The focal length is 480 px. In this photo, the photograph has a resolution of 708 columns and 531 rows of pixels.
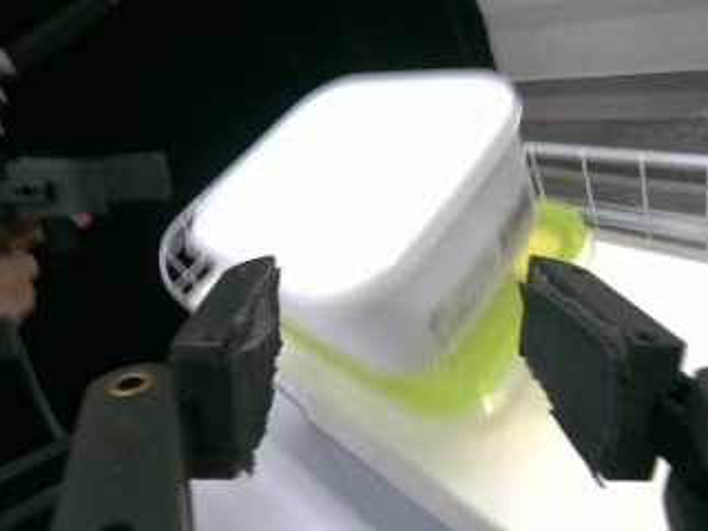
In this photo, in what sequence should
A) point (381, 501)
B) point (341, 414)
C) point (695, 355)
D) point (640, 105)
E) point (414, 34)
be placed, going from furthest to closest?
point (640, 105), point (414, 34), point (381, 501), point (341, 414), point (695, 355)

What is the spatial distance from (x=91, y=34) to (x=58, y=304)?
0.609 m

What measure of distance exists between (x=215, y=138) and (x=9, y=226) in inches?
44.61

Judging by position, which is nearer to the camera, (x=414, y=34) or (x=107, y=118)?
(x=107, y=118)

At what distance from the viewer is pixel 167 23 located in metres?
1.175

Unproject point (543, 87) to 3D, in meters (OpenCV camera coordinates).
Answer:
(0.770, -0.724, 1.938)

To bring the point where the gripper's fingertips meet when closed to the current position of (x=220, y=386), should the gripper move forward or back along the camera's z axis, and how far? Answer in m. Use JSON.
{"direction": "back", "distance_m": 0.042}

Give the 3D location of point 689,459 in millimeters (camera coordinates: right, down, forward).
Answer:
(44, 26, 62)

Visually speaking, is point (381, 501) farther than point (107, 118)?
No

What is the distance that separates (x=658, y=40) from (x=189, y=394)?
2.014 m

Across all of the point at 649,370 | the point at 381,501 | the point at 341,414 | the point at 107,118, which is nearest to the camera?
the point at 649,370

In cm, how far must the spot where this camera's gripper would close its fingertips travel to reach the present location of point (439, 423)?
12.7

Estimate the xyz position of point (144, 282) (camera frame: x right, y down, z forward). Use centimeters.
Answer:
(-51.7, 4.1, 119.4)

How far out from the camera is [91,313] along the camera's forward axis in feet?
3.758

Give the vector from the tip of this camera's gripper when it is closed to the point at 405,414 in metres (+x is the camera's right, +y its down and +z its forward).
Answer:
(0.015, 0.064, 0.116)

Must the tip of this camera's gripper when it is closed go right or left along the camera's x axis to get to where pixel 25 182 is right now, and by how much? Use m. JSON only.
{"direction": "left", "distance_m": 0.165}

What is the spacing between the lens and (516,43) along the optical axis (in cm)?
185.8

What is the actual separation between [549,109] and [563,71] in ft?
0.477

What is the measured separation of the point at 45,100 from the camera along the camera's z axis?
1.042 meters

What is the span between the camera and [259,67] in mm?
1370

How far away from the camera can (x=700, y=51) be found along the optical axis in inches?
61.82

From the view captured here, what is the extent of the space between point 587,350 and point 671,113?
1938 mm

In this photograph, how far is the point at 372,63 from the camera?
62.08 inches

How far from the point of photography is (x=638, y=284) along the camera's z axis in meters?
0.224

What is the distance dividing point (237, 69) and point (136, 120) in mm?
319

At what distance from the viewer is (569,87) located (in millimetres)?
1871

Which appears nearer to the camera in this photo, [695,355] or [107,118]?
[695,355]
